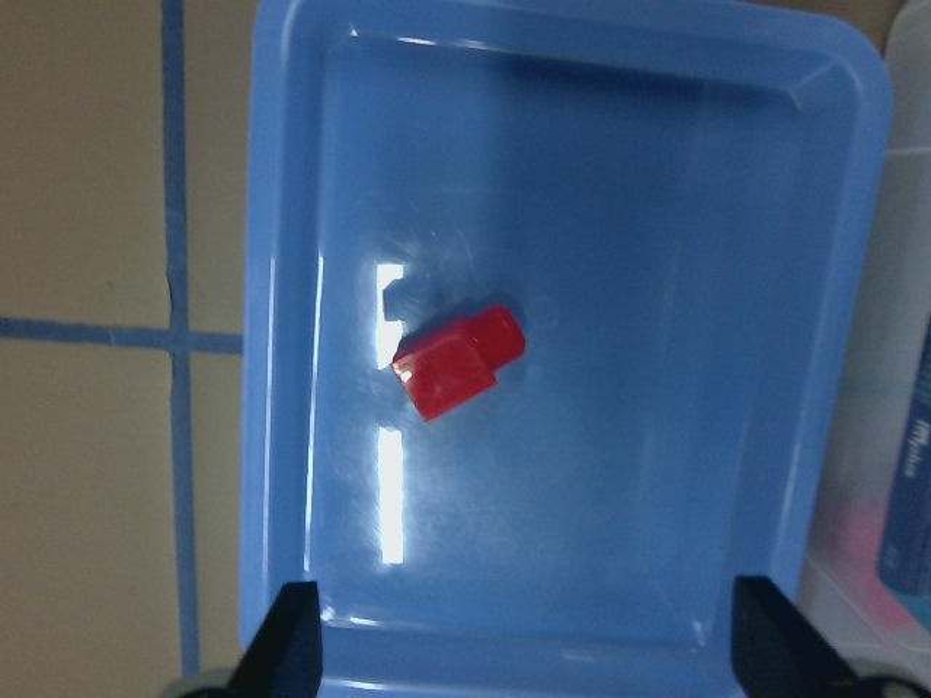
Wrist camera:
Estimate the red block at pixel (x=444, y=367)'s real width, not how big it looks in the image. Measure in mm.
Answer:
34mm
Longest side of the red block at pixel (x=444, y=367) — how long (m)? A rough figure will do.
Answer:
0.06m
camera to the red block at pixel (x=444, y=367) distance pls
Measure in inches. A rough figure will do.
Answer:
11in
